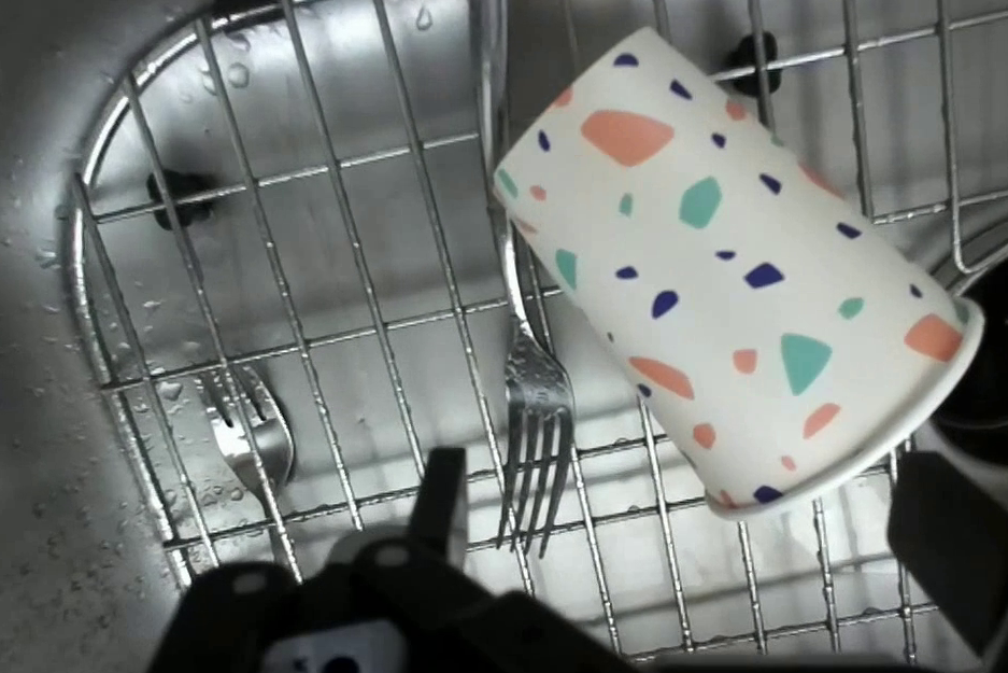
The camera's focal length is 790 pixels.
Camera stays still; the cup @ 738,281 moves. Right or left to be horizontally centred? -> Left.
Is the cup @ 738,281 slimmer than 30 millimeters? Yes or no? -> No.
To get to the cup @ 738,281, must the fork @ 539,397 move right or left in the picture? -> Right.
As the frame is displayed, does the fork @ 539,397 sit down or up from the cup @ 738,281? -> Down.
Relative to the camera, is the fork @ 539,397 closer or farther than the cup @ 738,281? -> Farther.
